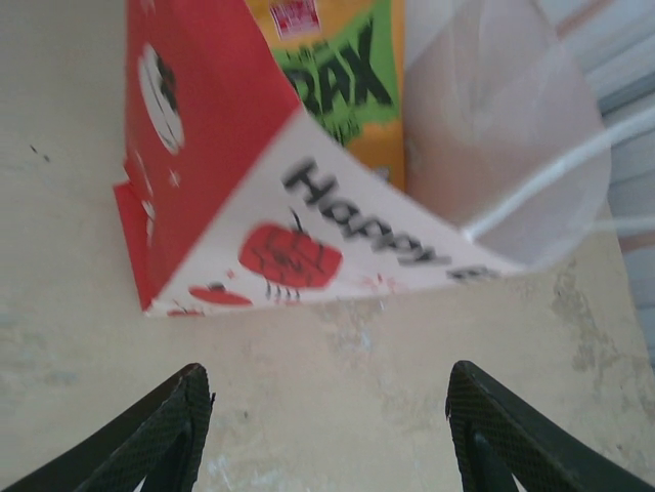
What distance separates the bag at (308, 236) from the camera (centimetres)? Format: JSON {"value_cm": 15.2}
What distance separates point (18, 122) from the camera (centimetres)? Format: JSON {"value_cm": 30.5}
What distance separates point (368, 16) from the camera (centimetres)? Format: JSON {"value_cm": 22.7}
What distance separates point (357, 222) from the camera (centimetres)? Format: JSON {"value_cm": 13.6}
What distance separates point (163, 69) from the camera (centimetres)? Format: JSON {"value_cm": 15.4}
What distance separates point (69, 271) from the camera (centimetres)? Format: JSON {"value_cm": 29.8}
